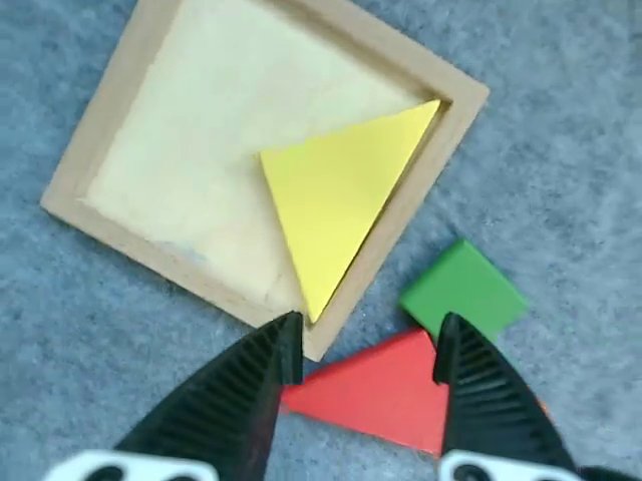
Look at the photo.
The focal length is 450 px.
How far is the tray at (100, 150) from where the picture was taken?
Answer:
It's 0.166m away.
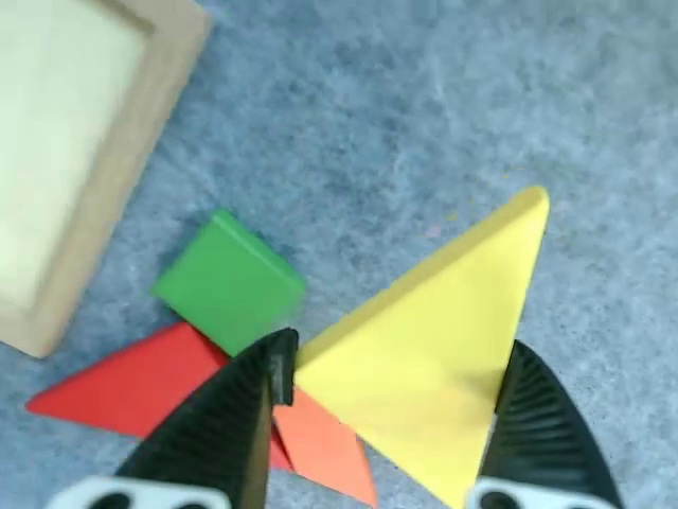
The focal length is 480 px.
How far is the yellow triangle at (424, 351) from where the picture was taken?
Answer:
It's 0.107m away.
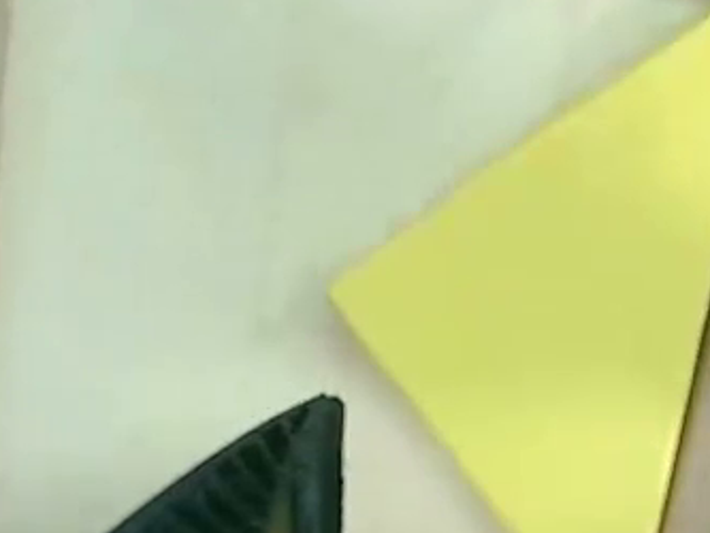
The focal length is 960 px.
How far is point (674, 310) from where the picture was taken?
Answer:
It's 0.122m away.
